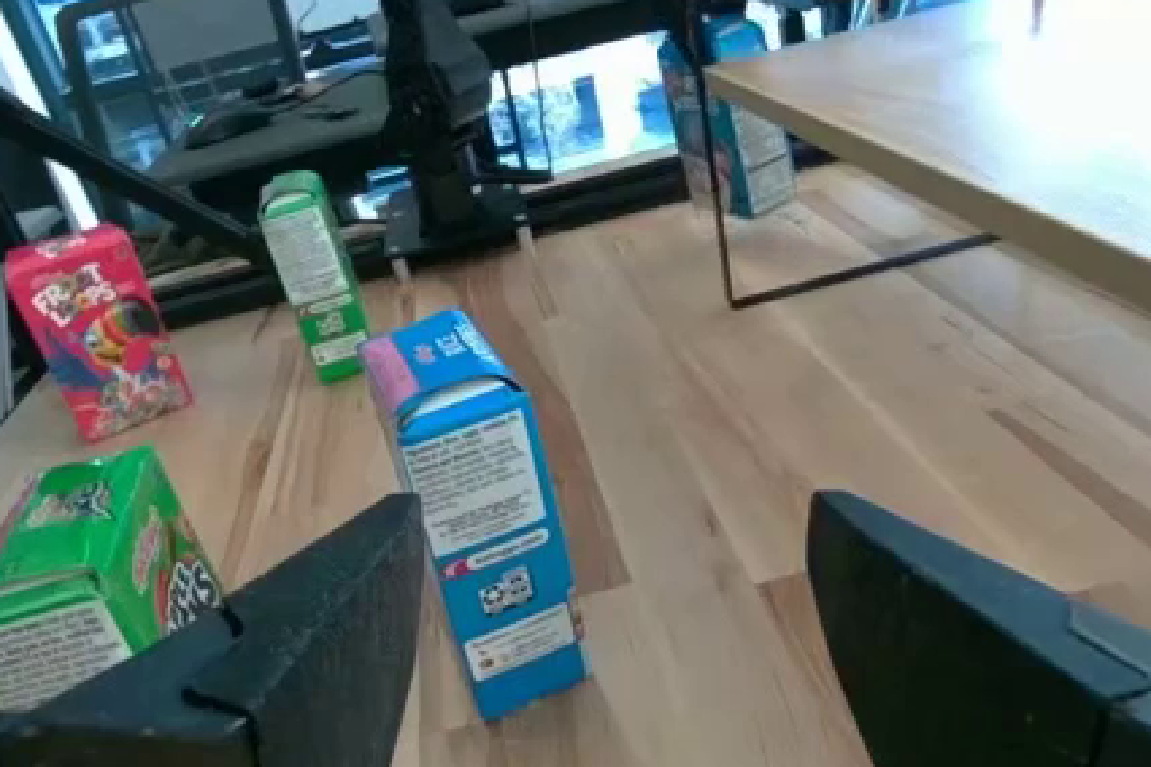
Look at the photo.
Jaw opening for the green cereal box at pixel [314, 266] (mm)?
Approx. 44 millimetres
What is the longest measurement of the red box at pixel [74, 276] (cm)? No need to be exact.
Approx. 13 centimetres
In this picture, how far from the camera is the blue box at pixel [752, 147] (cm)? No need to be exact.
Approx. 60 centimetres
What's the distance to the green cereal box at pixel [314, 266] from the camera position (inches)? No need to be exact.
Approx. 22 inches
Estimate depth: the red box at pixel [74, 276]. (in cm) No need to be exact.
Approx. 55 centimetres
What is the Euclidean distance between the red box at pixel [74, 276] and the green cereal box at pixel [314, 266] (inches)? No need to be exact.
Approx. 6 inches
